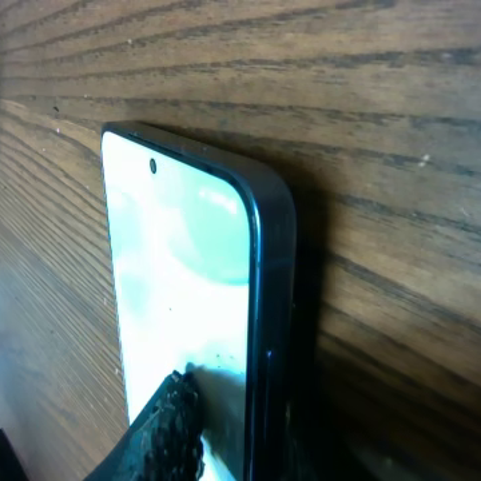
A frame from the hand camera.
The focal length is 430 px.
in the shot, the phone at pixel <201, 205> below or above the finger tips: above
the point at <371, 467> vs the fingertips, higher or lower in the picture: lower
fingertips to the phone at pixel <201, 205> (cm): 4.4
